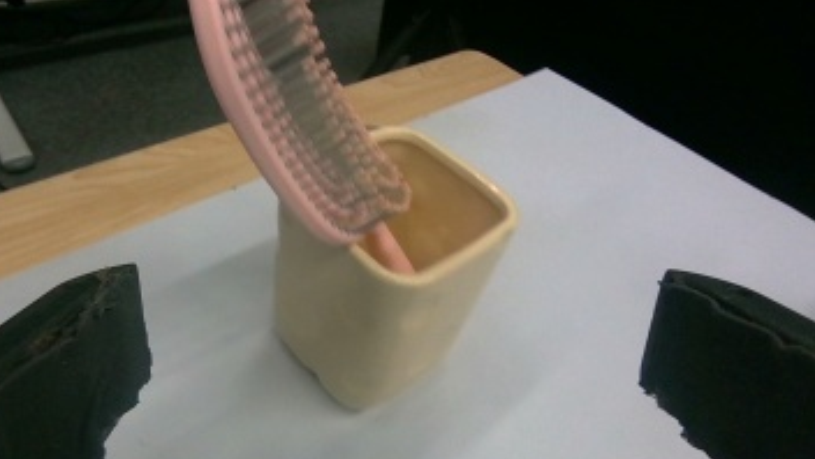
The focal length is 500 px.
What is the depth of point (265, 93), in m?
0.134
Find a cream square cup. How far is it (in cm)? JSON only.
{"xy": [383, 302], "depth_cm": 18.6}
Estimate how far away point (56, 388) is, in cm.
6.3
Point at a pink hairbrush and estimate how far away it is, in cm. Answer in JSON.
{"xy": [297, 117], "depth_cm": 14.7}
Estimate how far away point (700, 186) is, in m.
0.445
